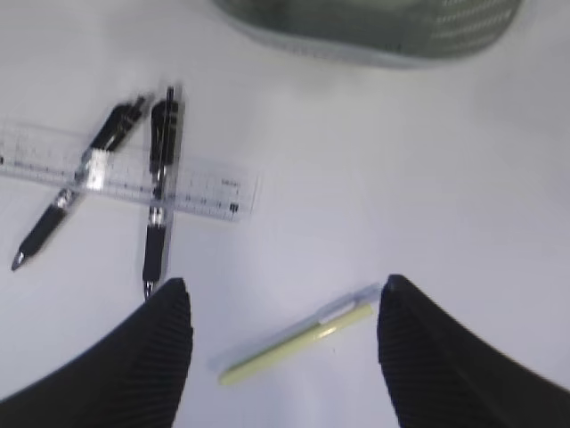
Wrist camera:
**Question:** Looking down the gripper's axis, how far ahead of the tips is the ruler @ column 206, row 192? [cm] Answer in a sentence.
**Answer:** In the pointing direction, the distance still to close between the jaws and the ruler @ column 206, row 192 is 15.7 centimetres.

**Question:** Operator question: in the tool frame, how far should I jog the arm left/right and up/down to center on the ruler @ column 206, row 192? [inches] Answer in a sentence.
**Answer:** The in-plane displacement from the gripper axis to the ruler @ column 206, row 192 amounts to 1.8 inches to the left and 1.5 inches down.

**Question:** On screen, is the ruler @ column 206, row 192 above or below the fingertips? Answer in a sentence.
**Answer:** The ruler @ column 206, row 192 appears above the fingertips in the shot.

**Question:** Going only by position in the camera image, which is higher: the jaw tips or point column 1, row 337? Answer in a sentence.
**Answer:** In the camera image, the jaw tips appear higher than point column 1, row 337.

